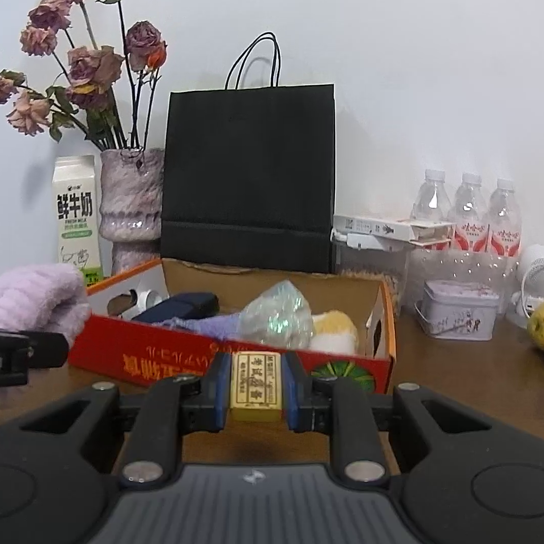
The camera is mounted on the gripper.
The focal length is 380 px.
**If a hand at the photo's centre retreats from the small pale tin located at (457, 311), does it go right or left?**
Left

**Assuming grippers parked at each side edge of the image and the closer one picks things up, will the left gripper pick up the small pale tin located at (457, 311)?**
No

